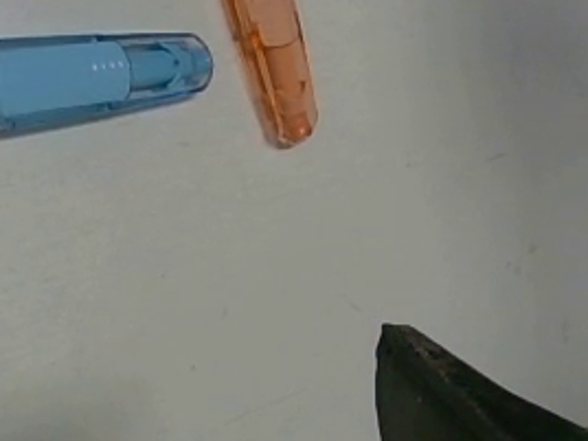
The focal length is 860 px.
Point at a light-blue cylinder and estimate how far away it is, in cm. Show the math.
Location: (91, 84)
Endpoints: (89, 35), (93, 121)
Apparent size = sqrt((93 - 89)**2 + (121 - 35)**2) = 86 px
True size ~ 2.6 cm
Depth = focal length * true size / apparent size = 860 * 2.6 / 86 = 26.0 cm
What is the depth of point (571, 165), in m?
0.440
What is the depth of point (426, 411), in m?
0.117
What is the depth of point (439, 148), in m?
0.380
